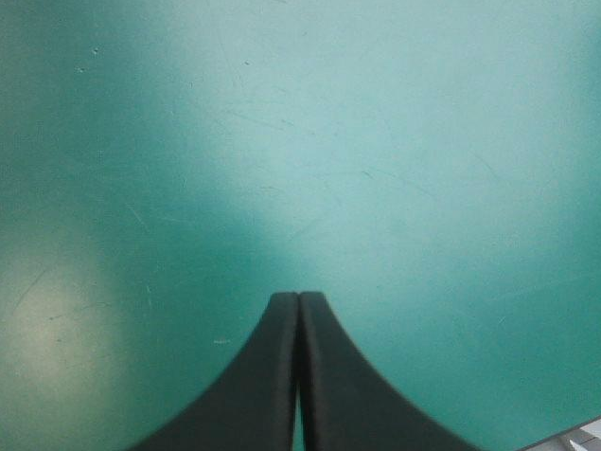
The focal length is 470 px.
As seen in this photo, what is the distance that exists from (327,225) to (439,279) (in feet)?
0.262

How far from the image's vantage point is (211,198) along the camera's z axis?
28.0cm

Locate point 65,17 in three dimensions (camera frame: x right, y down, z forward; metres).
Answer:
(-0.136, -0.121, 0.268)

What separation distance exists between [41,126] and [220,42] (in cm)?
11.4

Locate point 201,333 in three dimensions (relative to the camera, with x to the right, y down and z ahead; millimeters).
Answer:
(-59, 64, 282)

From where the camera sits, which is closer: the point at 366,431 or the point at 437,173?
the point at 366,431

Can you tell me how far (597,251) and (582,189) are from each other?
4.2cm

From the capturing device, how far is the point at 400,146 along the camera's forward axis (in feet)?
0.962

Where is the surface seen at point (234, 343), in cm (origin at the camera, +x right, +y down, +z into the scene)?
(-4.0, 7.1, 28.5)

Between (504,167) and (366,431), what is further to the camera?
(504,167)

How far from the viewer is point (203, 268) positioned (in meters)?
0.281

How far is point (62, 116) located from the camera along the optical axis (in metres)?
0.269

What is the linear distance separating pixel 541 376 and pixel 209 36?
0.975ft

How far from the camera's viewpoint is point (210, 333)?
0.283 metres

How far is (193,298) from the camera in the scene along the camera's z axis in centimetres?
28.1

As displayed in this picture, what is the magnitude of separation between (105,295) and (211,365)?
0.074 meters

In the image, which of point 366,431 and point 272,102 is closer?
point 366,431

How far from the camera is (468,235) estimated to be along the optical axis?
11.83 inches

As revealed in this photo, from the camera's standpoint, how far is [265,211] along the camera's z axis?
0.284 metres

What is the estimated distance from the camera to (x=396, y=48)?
29.1cm

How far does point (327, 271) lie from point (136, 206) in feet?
0.395
